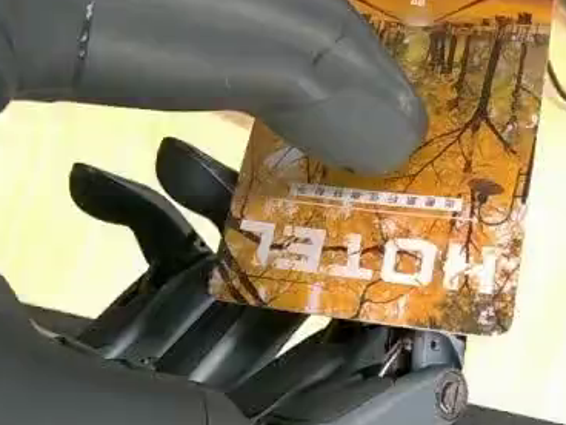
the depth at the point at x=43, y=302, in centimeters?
32.5cm
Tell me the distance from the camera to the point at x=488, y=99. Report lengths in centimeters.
11.6cm
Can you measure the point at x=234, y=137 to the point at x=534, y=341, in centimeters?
29.6cm
